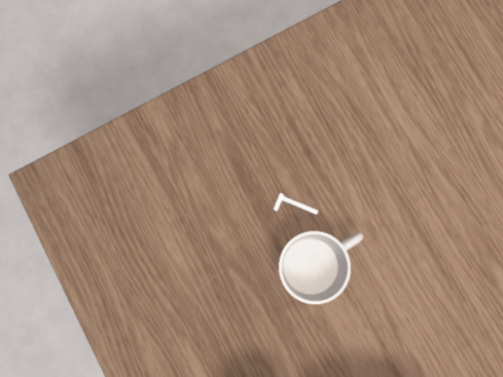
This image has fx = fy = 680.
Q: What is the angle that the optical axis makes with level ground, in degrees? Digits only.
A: 85
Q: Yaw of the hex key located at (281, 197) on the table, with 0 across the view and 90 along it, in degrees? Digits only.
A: 23
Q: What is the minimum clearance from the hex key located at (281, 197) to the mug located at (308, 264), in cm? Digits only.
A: 2.7
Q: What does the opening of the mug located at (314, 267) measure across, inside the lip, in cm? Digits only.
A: 8.1
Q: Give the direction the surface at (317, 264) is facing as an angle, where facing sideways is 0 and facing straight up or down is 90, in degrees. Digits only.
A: 90
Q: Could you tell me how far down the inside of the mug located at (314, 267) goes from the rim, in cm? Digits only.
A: 7.3
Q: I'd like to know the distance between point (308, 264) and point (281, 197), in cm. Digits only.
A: 9.5
